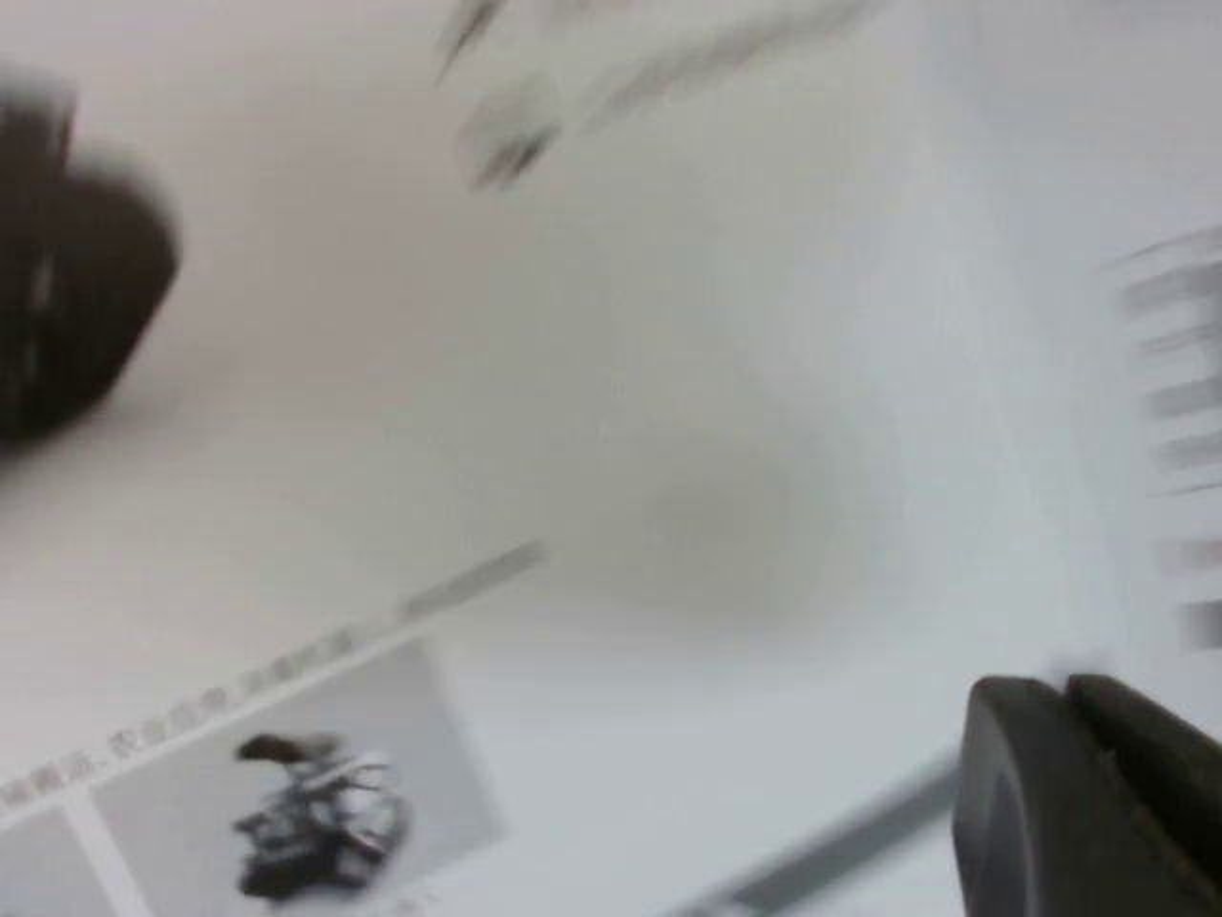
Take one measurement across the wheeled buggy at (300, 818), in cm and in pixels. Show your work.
Real span ≈ 2.2 cm
Edge pixels: (241, 818), (409, 818)
Span in pixels = 409 − 241 = 168 px
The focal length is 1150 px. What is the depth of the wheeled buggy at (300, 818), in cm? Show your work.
Depth = focal length × real span ÷ span in pixels = 1150 × 2.2 ÷ 168 = 15.1 cm
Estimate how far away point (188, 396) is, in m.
0.149
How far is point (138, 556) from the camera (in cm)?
14.8
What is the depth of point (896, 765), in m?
0.187
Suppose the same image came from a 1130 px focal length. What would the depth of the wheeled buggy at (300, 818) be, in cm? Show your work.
Depth = focal length × real span ÷ span in pixels = 1130 × 2.2 ÷ 168 = 14.8 cm
